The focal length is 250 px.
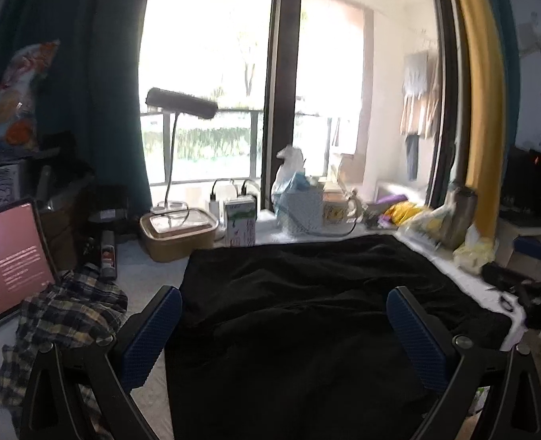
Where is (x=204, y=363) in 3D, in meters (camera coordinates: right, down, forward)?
(-0.081, 0.169, 0.248)

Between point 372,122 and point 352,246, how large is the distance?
7.086 feet

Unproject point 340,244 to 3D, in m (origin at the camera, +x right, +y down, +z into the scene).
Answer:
(0.153, 0.054, 0.516)

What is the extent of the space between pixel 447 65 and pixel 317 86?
59.63 inches

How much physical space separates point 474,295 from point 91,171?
2.824 feet

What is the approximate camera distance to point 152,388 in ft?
0.673

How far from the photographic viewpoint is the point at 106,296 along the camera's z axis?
31.9cm

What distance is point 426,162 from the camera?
176.0 centimetres

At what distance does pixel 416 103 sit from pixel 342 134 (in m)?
0.922

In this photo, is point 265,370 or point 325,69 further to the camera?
point 325,69

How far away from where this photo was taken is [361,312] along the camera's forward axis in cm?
32.5

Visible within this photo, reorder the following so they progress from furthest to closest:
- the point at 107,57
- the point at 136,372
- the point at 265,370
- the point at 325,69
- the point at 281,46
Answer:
the point at 325,69 > the point at 281,46 > the point at 107,57 > the point at 265,370 > the point at 136,372

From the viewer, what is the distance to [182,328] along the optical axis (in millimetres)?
279

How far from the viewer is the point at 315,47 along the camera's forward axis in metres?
1.909

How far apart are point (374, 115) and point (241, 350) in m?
2.503

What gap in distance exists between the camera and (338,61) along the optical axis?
1.983 meters

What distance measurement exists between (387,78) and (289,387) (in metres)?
2.631

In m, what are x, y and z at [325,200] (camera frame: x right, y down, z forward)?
(0.144, -0.052, 0.628)

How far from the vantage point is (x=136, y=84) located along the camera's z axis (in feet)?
1.284

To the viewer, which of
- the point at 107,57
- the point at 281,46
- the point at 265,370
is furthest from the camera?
the point at 281,46

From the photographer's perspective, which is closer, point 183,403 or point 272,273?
point 183,403

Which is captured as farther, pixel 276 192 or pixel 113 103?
pixel 276 192

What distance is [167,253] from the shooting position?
45.4 cm
